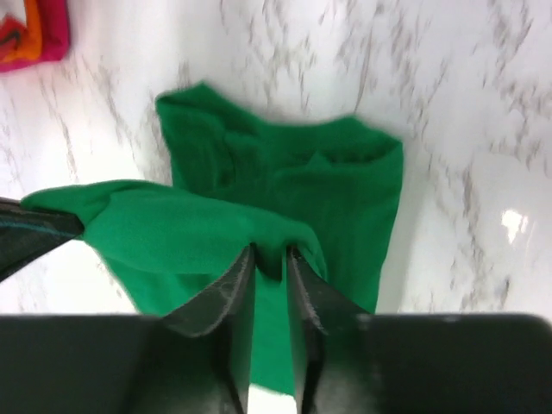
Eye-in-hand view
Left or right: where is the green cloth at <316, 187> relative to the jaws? right
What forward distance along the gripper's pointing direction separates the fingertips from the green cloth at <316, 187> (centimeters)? 8.0 cm
